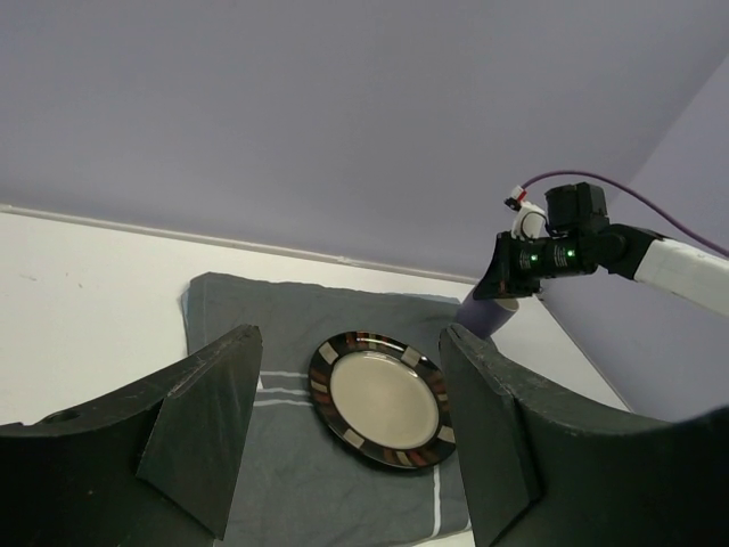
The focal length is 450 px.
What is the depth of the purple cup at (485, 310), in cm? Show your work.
Real span ≈ 7.9 cm
Endpoints: (466, 298), (504, 323)
Span in the image = √((504 - 466)² + (323 - 298)²) = 45 px
Distance = focal length × real span / span in the image = 450 × 7.9 / 45 = 79.0 cm
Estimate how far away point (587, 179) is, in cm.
93.2
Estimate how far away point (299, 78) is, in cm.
64.9
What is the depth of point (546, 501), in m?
0.065
